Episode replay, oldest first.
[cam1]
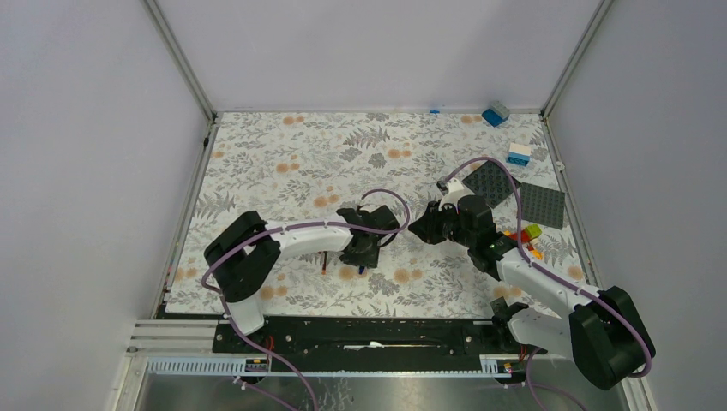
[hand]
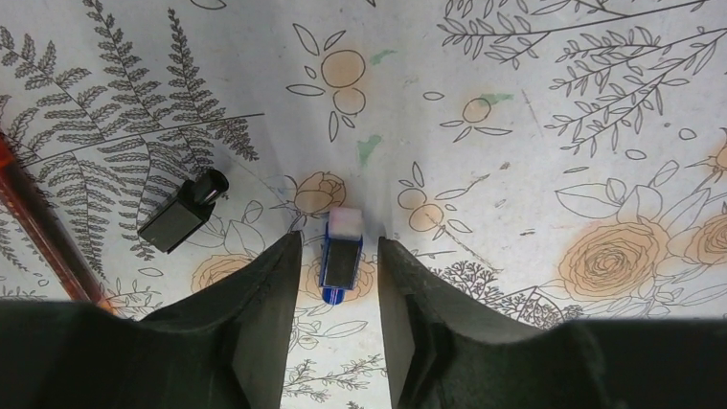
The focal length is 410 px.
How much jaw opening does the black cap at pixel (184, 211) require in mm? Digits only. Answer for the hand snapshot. 14
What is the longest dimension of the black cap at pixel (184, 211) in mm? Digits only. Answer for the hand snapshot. 35
